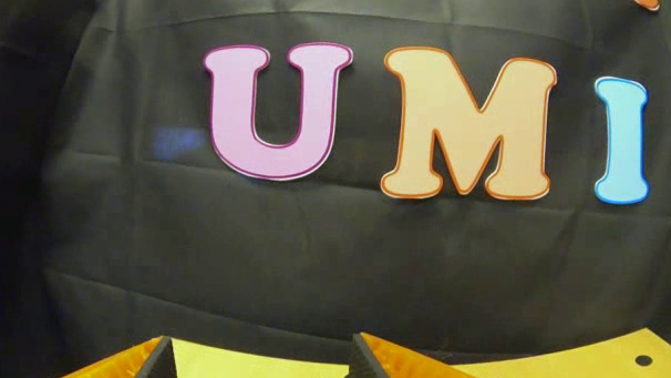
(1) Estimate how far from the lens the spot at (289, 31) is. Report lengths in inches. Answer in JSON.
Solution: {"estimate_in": 24}
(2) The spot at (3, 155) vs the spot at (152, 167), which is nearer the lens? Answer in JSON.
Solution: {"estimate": "spot at (3, 155)"}
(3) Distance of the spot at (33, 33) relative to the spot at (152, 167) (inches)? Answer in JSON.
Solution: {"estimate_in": 17}
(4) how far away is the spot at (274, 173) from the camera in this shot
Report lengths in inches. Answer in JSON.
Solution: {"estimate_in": 25}
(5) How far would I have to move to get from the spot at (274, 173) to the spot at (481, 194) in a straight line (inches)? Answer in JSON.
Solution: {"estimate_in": 15}
